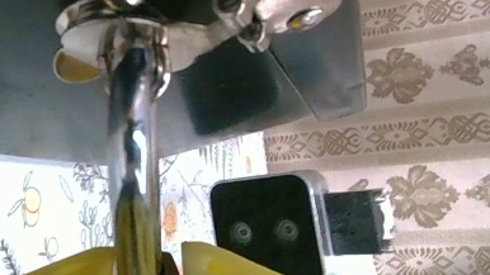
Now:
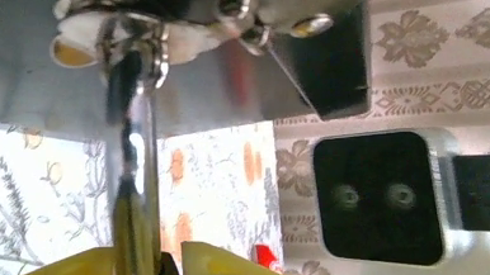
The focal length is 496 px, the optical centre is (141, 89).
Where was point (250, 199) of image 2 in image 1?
hidden
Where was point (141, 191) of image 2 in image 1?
moved
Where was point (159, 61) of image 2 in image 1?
moved
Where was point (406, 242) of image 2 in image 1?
moved
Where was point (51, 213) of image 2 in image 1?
out of view
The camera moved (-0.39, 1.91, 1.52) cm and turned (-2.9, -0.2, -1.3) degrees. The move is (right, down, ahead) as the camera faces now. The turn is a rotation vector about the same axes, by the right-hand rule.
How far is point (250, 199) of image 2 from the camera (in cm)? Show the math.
Match in image 1: hidden, so can't triangulate
Estimated depth ≈ 42.0 cm
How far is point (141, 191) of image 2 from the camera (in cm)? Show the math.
Match in image 1: it moved, so can't triangulate
Estimated depth ≈ 7.0 cm
